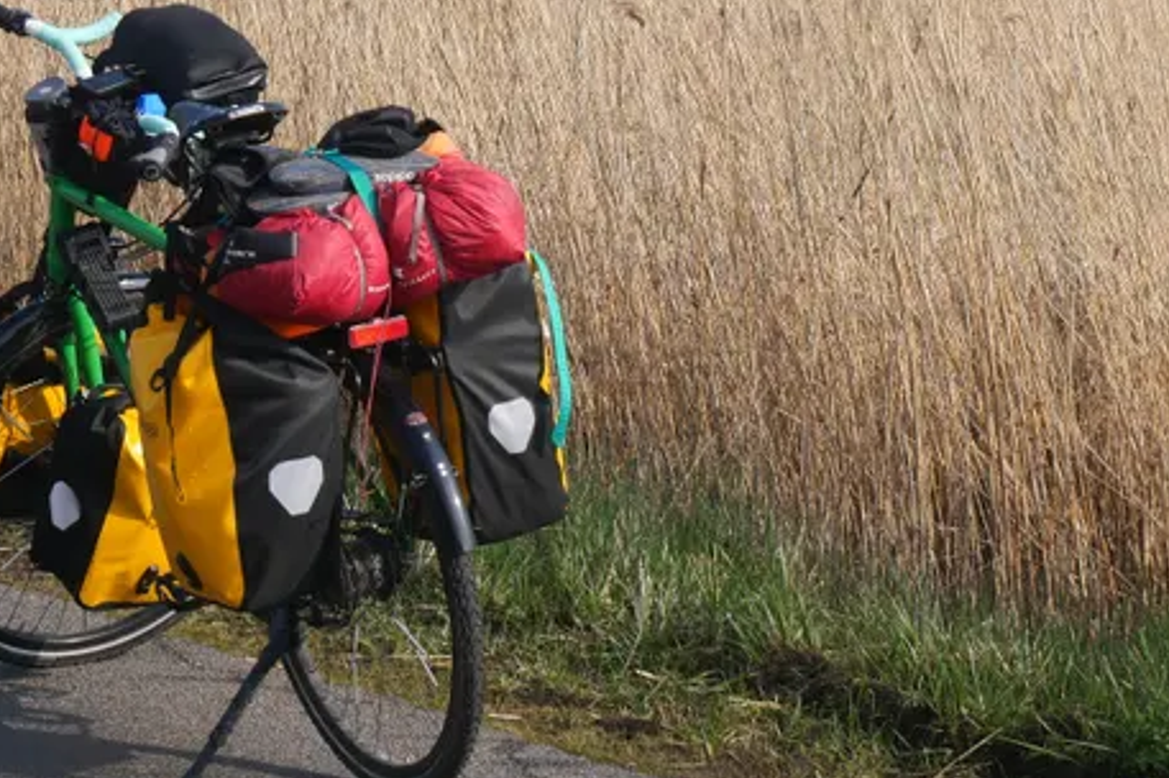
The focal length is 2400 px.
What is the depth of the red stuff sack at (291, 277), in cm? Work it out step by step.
Edge pixels: (206, 292), (386, 245)
Actual size ≈ 31.9 cm
Size in the image = √((386 − 206)² + (292 − 245)²) = 186 px
Distance = focal length × actual size / size in the image = 2400 × 31.9 / 186 = 411.6 cm
